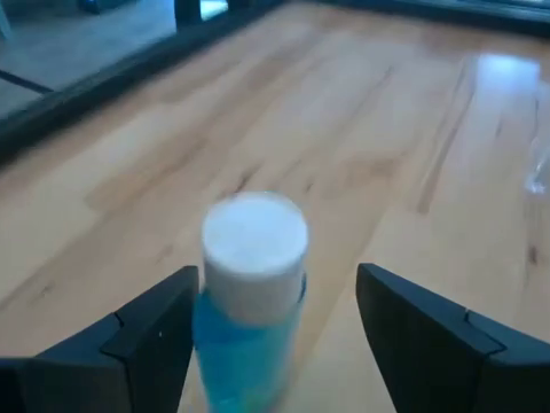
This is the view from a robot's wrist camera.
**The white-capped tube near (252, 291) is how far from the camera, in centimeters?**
The white-capped tube near (252, 291) sits about 7.3 centimeters away.

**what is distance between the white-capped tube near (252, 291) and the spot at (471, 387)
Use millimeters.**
Looks like 41 millimeters.

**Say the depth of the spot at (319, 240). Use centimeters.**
The camera is 19.4 centimeters from the spot at (319, 240).

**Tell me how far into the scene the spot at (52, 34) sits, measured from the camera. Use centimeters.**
Roughly 265.2 centimeters.

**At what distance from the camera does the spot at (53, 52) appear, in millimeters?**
Roughly 2430 millimeters from the viewpoint.

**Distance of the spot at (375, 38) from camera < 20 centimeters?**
no

